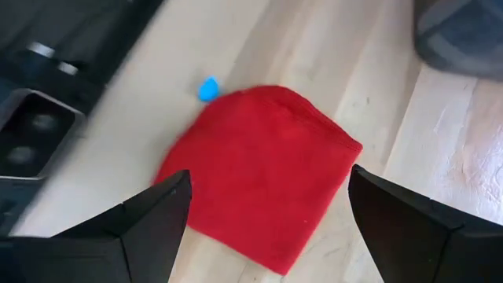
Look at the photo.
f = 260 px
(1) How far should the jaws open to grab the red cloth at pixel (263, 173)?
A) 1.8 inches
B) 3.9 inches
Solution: B
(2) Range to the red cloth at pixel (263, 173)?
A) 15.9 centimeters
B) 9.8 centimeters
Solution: A
